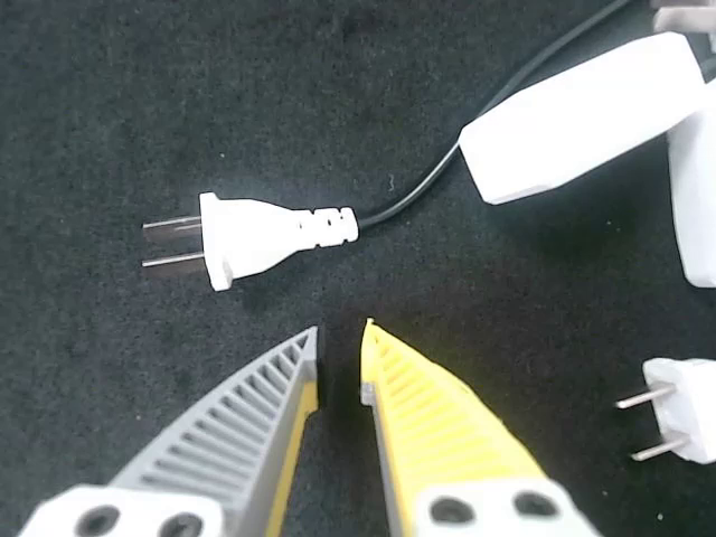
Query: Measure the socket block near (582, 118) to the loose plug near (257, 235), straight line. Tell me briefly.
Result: The distance from the socket block near (582, 118) to the loose plug near (257, 235) is 7.9 cm.
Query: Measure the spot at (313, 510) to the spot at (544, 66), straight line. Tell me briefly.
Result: The distance from the spot at (313, 510) to the spot at (544, 66) is 13.4 cm.
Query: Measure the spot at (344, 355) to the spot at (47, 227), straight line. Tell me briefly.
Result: The distance from the spot at (344, 355) to the spot at (47, 227) is 8.8 cm.
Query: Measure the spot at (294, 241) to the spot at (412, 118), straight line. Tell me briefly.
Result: The distance from the spot at (294, 241) to the spot at (412, 118) is 4.8 cm.
